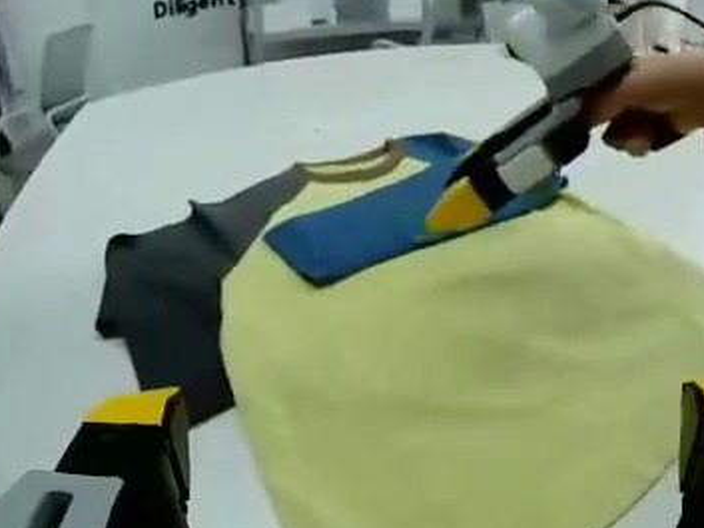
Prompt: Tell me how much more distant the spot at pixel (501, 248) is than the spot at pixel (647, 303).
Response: Roughly 0.071 m

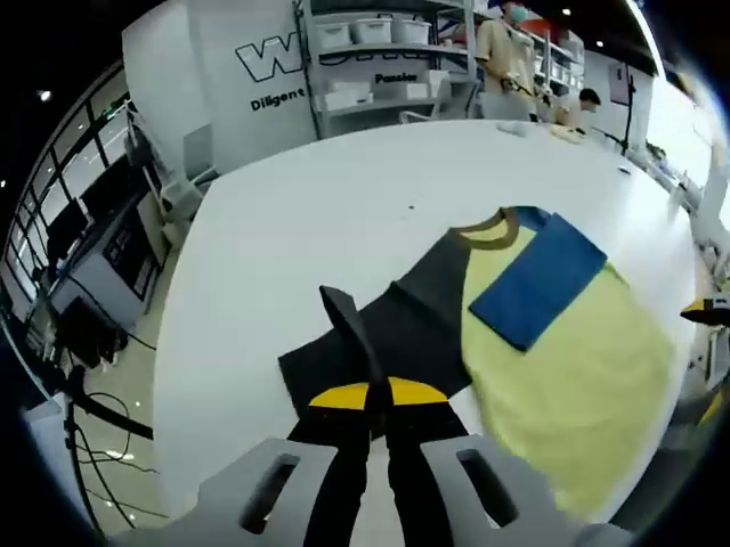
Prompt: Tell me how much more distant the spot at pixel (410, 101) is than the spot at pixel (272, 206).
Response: Roughly 1.242 m

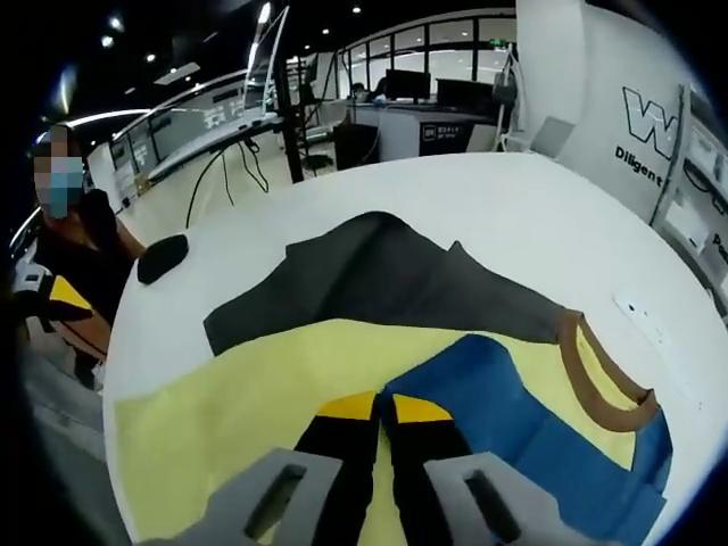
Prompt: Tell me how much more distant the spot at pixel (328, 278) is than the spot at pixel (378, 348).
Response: Roughly 0.044 m

